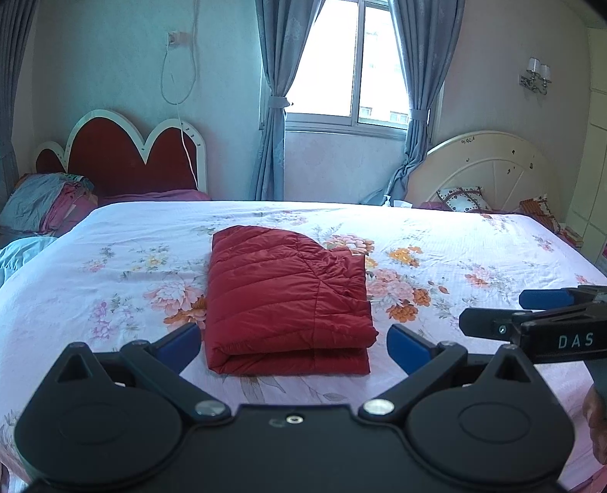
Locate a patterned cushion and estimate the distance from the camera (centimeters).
[462, 198], 163 cm
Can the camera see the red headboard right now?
Yes
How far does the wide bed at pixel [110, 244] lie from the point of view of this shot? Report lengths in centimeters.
55 cm
